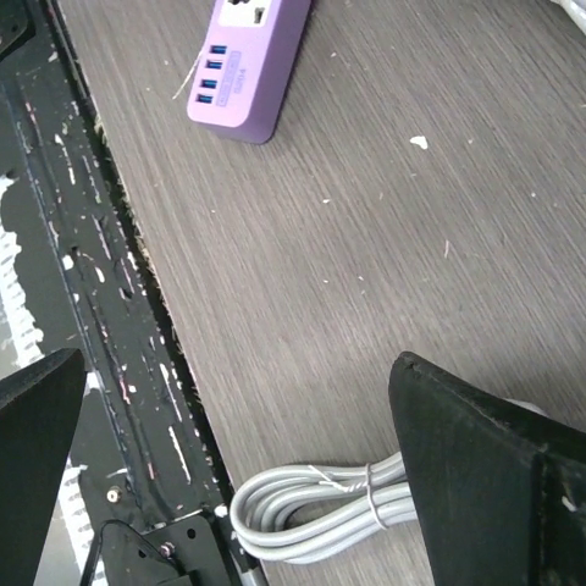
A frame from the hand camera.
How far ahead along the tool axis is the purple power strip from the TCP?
222 mm
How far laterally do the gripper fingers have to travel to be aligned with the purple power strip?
2 mm right
